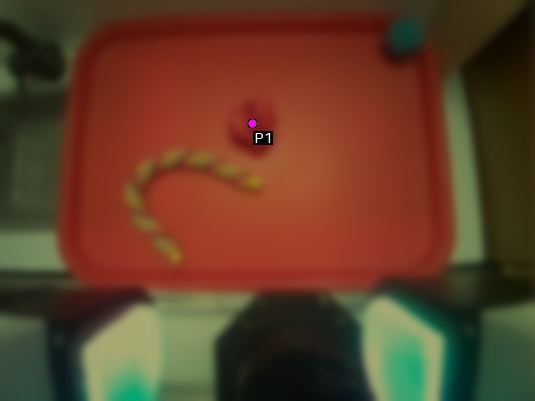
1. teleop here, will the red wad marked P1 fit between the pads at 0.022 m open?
Nope
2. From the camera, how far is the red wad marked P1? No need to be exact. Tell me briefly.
0.27 m, roughly.
